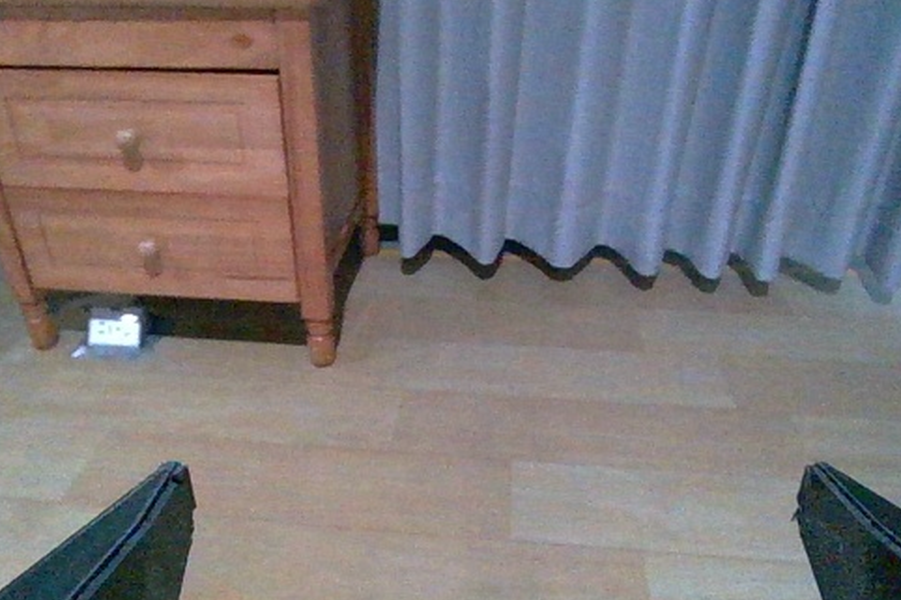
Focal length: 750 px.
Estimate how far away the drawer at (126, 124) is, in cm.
88.3
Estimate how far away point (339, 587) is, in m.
0.739
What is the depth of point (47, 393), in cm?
101.5
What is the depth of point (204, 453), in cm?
92.2
